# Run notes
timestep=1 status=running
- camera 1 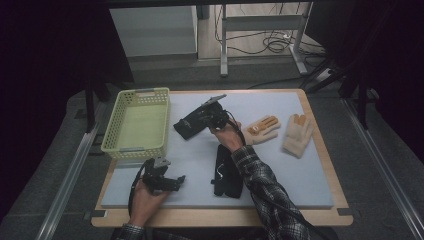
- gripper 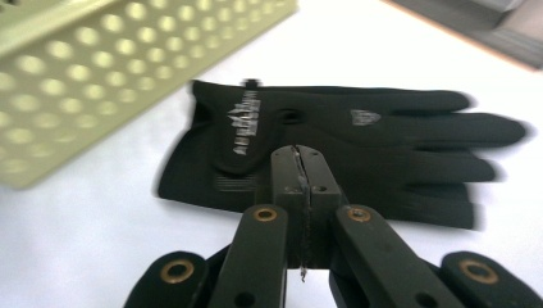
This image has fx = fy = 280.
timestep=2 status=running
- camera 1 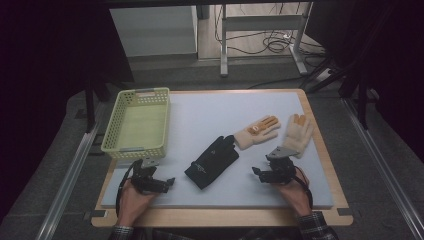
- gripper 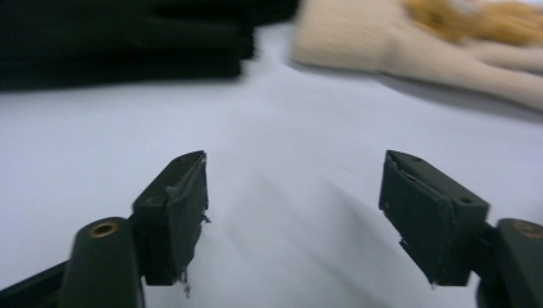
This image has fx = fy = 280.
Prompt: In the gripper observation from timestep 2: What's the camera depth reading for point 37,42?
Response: 140 mm from the camera.

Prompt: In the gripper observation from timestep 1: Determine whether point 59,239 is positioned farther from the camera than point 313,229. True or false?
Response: True.

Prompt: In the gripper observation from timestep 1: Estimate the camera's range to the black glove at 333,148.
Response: Depth: 157 mm.

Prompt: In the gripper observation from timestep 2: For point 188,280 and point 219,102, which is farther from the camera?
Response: Point 219,102 is the farther one.

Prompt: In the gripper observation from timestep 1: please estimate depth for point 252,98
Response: Point 252,98 sits about 177 mm away.

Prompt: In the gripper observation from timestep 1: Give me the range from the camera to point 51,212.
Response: 171 mm, roughly.

